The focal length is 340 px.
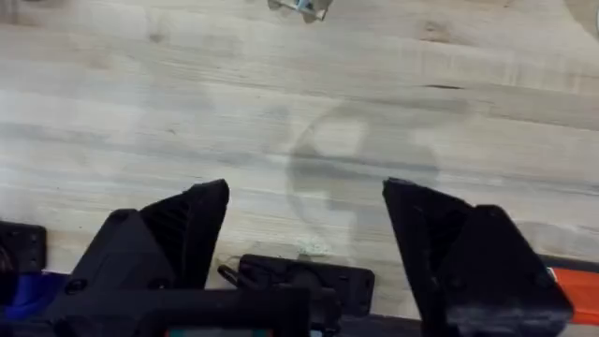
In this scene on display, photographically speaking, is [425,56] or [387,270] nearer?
[425,56]

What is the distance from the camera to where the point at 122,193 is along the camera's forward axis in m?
0.505

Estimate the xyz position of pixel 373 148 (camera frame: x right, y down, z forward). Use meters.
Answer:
(0.100, -0.022, 0.486)

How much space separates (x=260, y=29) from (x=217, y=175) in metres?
0.214

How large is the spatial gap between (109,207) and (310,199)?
0.298m

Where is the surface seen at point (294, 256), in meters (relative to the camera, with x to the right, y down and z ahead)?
(-0.014, 0.139, 0.511)

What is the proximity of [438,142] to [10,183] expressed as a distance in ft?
2.062

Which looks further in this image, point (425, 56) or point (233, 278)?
point (233, 278)

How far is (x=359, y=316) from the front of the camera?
1.650 ft

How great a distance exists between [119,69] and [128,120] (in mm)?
71

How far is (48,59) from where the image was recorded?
1.583ft

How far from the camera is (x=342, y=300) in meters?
0.506

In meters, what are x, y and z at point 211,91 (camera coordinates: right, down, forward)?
(-0.129, -0.102, 0.482)

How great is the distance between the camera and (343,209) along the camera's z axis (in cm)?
49.9

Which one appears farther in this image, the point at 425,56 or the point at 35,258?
the point at 35,258

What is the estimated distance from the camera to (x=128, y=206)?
1.669 ft

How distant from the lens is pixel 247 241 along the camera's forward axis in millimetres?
510

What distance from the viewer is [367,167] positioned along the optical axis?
0.490m

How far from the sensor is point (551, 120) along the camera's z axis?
474 millimetres

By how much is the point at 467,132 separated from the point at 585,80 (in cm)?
17.1

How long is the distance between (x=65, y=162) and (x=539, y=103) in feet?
2.234
